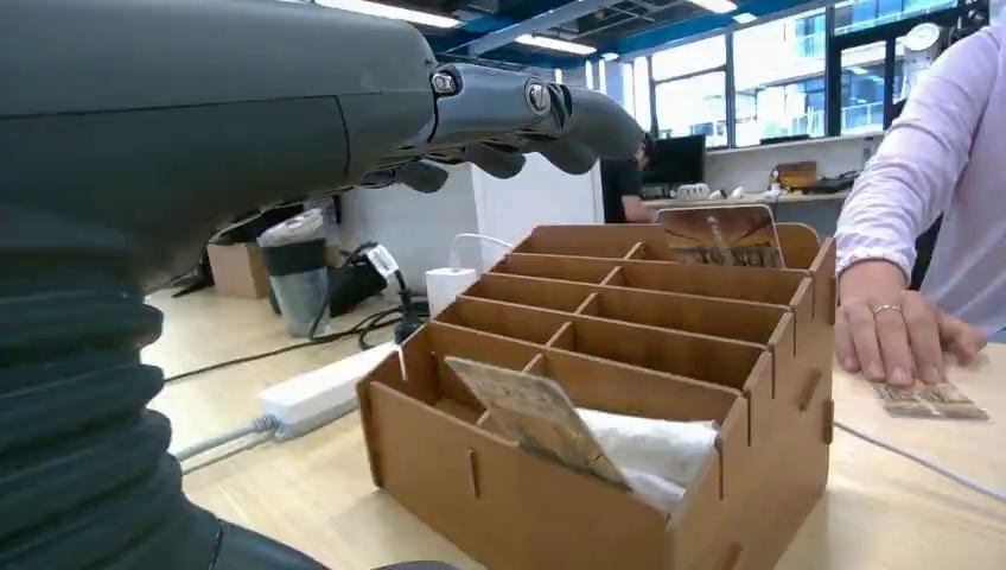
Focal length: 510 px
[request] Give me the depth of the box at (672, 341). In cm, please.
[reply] 22 centimetres
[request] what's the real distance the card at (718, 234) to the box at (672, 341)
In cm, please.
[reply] 6 centimetres
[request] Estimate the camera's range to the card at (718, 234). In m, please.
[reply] 0.23 metres
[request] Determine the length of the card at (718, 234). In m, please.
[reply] 0.05 metres
